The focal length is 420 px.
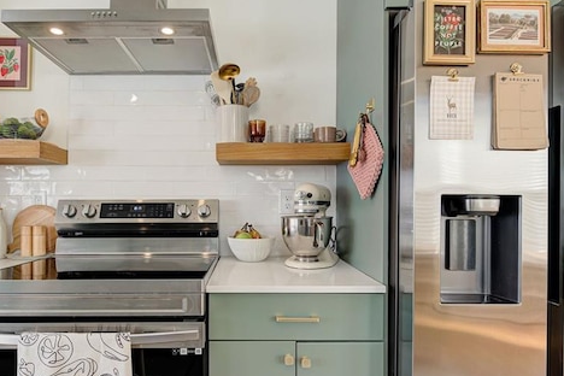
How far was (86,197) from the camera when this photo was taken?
2.07 m

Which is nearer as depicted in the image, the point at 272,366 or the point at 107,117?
the point at 272,366

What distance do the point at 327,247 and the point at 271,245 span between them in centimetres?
34

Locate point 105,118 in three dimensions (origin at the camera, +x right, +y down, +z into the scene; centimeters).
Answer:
(-91, -35, 209)

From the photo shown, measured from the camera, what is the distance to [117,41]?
1.68 metres

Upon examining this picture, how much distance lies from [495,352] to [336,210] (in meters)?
1.00

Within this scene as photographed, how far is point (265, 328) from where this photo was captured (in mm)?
1397

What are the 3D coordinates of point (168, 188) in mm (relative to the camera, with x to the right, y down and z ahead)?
(-585, 4, 2097)

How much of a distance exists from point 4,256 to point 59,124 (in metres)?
0.70

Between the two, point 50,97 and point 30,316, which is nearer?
point 30,316

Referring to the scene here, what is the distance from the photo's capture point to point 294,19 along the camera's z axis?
2.19m

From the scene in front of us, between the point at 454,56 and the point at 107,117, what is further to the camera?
the point at 107,117

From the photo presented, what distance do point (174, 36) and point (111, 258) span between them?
1036 millimetres

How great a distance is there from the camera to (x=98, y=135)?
6.84 ft

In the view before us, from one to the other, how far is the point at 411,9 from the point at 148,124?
4.39 ft

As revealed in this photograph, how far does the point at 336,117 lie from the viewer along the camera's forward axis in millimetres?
2164

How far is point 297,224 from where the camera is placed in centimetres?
174

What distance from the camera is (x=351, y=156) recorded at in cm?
168

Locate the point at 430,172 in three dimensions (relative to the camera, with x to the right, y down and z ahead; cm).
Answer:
(44, -4, 128)

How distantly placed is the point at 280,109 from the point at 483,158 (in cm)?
111

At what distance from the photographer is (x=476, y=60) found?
132 cm
